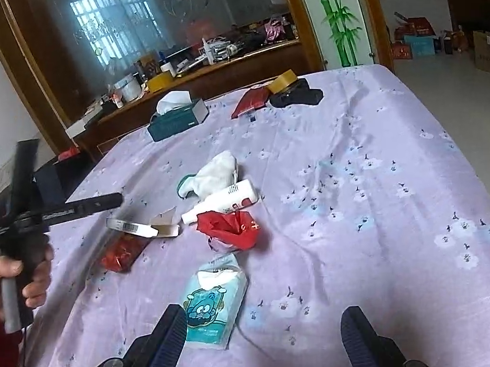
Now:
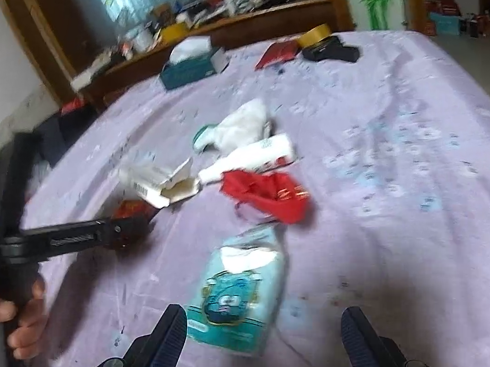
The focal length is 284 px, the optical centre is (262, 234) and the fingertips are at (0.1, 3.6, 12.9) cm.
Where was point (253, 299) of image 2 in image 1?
[219, 306]
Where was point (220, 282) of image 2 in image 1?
[197, 297]
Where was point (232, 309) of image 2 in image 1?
[205, 315]
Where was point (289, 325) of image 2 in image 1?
[249, 325]
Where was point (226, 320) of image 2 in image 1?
[201, 323]
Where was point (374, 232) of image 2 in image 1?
[315, 252]
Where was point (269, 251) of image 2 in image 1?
[232, 272]
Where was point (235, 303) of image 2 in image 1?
[207, 310]
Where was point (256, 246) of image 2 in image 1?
[224, 269]
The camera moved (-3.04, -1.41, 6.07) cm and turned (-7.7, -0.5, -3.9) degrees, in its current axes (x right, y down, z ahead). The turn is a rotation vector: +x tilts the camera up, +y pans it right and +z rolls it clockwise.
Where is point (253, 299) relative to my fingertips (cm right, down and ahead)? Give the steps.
Match in image 1: (219, 306)
Lens distortion: small
With the camera's turn undone = (219, 306) rotated by (7.7, 0.5, 3.9) degrees = (219, 264)
Shift in y = 264 - 299 = -35 px
Pixels from centre = 264 - 234 = 30 px
Depth = (focal length * move down - pixels from centre * move ahead) / shift = (284 * (-1.41) - 30 * 6.07) / (-35) = (-400.44 - 182.1) / (-35) = -582.54 / (-35) = 16.6 cm
Right of the camera = (x - centre x) * depth / focal length = (253 - 262) * 16.6 / 284 = -0.5 cm
Down from the camera = (y - centre y) * depth / focal length = (299 - 234) * 16.6 / 284 = 3.8 cm
From the fingertips = (right, down, depth) - fingertips = (-0.5, 3.8, 16.6) - (0.1, 3.6, 12.9) = (-0.6, 0.2, 3.7) cm
Between the fingers? no
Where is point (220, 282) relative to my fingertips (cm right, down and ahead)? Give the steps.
Match in image 1: (197, 297)
Lens distortion: small
With the camera's turn undone = (197, 297) rotated by (7.7, 0.5, 3.9) degrees = (198, 253)
Shift in y = 253 - 282 = -29 px
Pixels from centre = 253 - 234 = 19 px
Depth = (focal length * move down - pixels from centre * move ahead) / shift = (284 * (-1.41) - 19 * 6.07) / (-29) = (-400.44 - 115.33) / (-29) = -515.77 / (-29) = 17.8 cm
Right of the camera = (x - centre x) * depth / focal length = (220 - 262) * 17.8 / 284 = -2.6 cm
Down from the camera = (y - centre y) * depth / focal length = (282 - 234) * 17.8 / 284 = 3.0 cm
From the fingertips = (right, down, depth) - fingertips = (-2.6, 3.0, 17.8) - (0.1, 3.6, 12.9) = (-2.7, -0.6, 4.9) cm
Between the fingers? no
